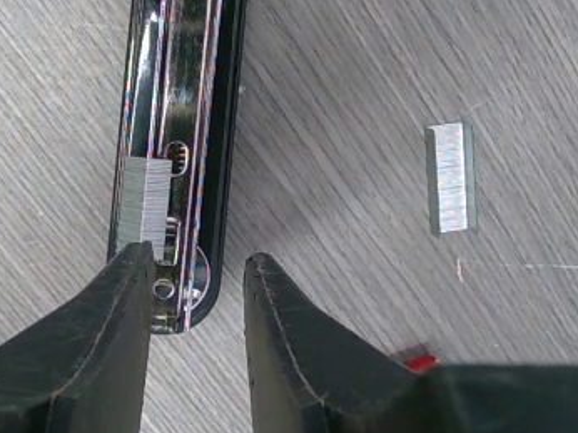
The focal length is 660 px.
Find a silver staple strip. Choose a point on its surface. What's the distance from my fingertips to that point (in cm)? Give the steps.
Where the fingertips would meet: pixel (195, 262), depth ≈ 14.9 cm
Silver staple strip: pixel (451, 184), depth ≈ 21.1 cm
Ahead = object depth - fingertip depth = 21.1 - 14.9 = 6.2 cm
Right of the fingertips ≈ 8.2 cm
Down from the fingertips ≈ -1.7 cm
Distance = sqrt(ahead^2 + right^2 + down^2) = sqrt(6.2^2 + 8.2^2 + (-1.7)^2) = 10.4 cm
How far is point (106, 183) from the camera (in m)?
0.21
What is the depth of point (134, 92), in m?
0.18
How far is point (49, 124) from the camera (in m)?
0.20
